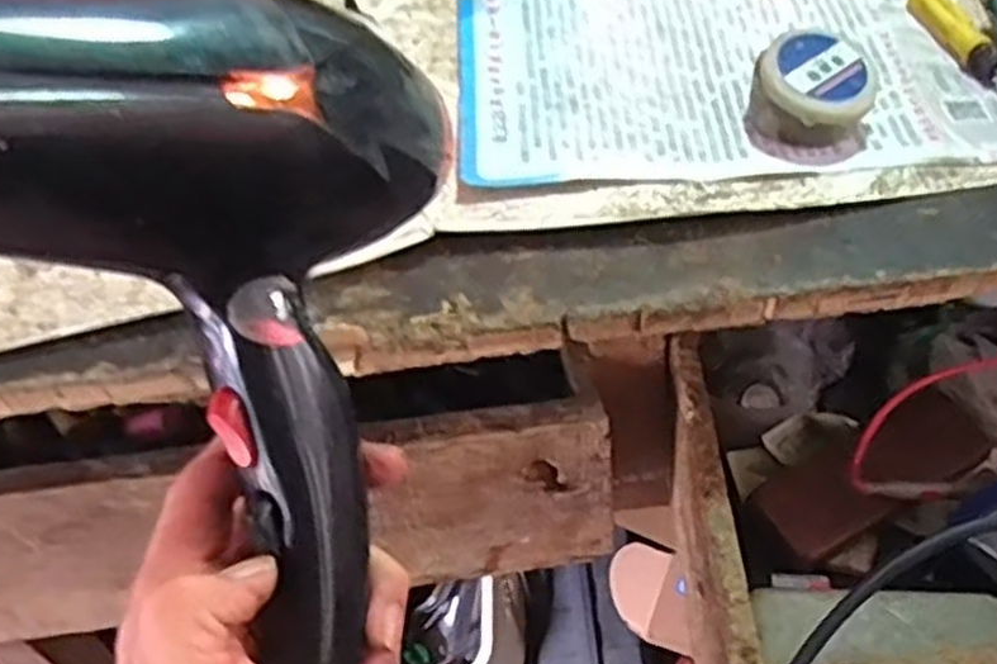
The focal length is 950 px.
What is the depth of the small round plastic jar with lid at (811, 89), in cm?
45.2
